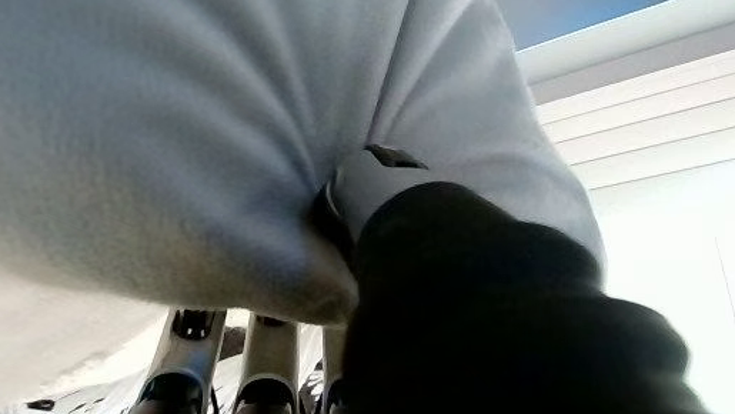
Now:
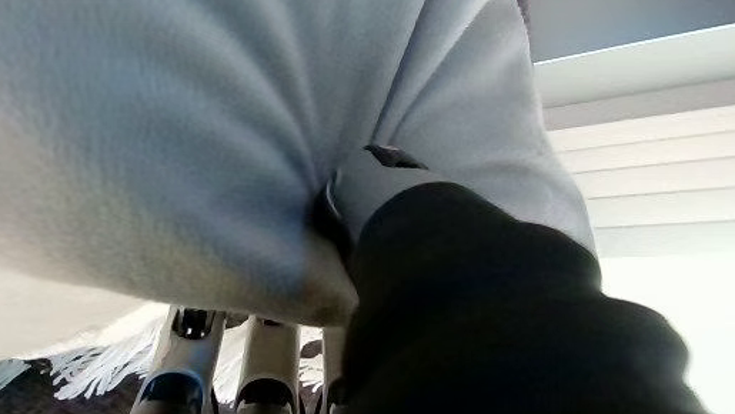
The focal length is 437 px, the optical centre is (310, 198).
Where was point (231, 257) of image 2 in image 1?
moved
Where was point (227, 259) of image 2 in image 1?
moved
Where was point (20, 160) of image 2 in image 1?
moved
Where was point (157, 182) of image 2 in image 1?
moved
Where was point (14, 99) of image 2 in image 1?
moved
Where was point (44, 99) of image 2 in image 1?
moved
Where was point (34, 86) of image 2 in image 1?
moved
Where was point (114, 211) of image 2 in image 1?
moved
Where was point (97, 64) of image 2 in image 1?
moved
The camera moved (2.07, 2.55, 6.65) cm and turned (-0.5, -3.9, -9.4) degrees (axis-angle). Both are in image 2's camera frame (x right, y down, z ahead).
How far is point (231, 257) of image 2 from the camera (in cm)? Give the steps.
Same point in image 1: it moved, so can't triangulate
Estimated depth ≈ 9.1 cm
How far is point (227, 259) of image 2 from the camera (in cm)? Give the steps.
Same point in image 1: it moved, so can't triangulate
Estimated depth ≈ 9.1 cm
